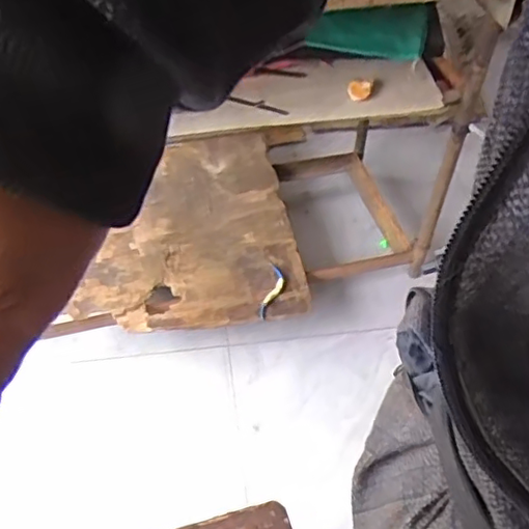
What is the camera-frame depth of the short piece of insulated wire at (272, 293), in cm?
158.9
